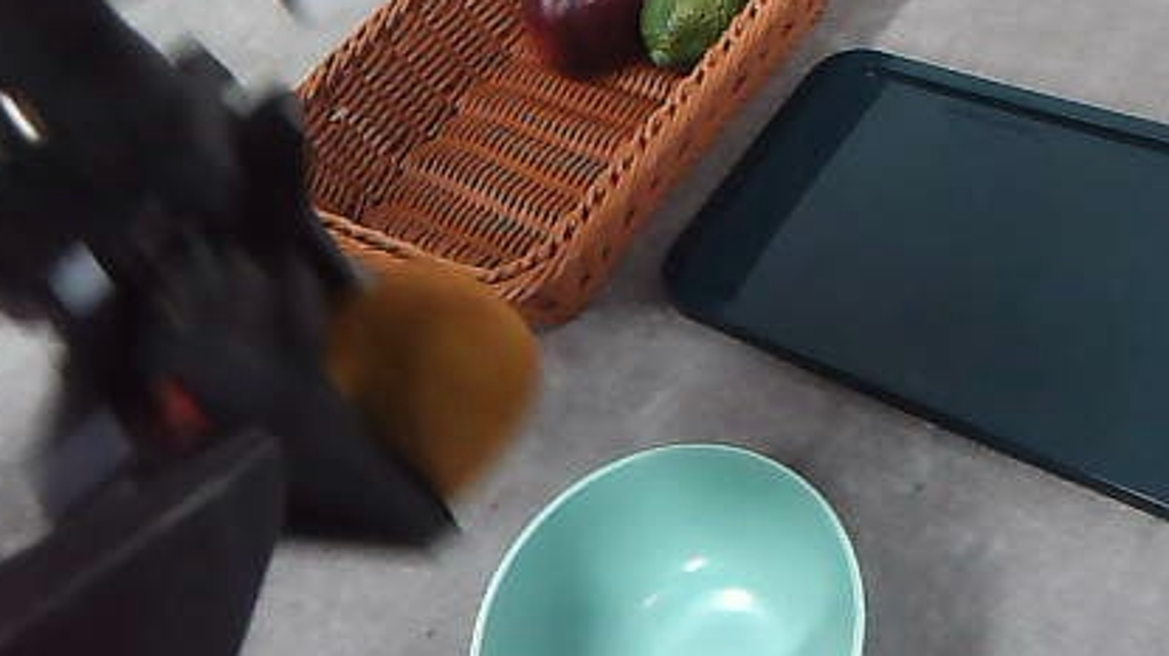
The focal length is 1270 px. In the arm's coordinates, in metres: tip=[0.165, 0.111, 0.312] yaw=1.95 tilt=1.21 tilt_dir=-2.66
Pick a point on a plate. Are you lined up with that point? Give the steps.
Plate: pixel (1049, 266)
Going straight down, the gripper lands: below the image
Offset right in the image ≈ 0.046 m
Offset up in the image ≈ 0.268 m
Image right, in the arm's axes = (cos(yaw), sin(yaw)) = (cos(1.95), sin(1.95)) = (-0.370, 0.929)
Image up, in the arm's axes = (-sin(yaw), cos(yaw)) = (-0.929, -0.370)
Move = offset right × image right + offset up × image up = 0.046 × (-0.370, 0.929) + 0.268 × (-0.929, -0.370) = (-0.266, -0.056) m
Goal = tip + move = (0.165, 0.111) + (-0.266, -0.056) = (-0.101, 0.055) m
Distance to move = √((-0.266)² + (-0.056)²) = 0.272 m
Lined up (within 0.02 m)? 0.272 ≥ 0.02, so no
